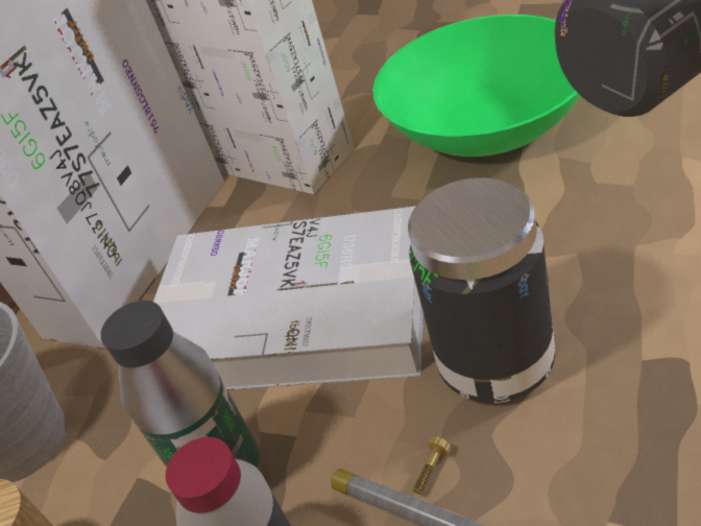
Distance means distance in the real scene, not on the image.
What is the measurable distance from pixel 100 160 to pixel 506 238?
29.1 centimetres

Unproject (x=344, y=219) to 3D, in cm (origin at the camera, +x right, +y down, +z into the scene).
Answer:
(-0.4, -2.9, 55.2)

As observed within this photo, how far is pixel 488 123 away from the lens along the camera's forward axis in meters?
0.638

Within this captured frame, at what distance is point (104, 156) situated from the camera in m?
0.543

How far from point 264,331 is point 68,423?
14.4 cm

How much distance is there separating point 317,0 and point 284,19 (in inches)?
13.68

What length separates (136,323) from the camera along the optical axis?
372 millimetres

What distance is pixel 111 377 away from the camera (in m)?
0.540

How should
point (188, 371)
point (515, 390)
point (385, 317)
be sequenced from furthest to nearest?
point (385, 317)
point (515, 390)
point (188, 371)

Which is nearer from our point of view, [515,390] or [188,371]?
[188,371]

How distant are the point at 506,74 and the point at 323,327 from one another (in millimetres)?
303

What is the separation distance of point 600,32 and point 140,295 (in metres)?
0.372

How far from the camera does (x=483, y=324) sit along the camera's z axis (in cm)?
40.3

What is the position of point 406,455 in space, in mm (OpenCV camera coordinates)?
(30, 104, 443)

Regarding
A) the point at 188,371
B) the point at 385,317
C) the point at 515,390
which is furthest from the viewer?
the point at 385,317

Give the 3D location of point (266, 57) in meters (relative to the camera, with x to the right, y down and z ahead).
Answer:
(-0.057, -0.139, 0.552)

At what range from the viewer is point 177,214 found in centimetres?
62.0

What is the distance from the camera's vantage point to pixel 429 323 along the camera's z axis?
1.415ft

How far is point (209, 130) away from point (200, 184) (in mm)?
44

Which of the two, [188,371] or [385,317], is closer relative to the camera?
[188,371]

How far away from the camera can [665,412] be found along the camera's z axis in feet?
1.392

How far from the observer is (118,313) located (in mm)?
380
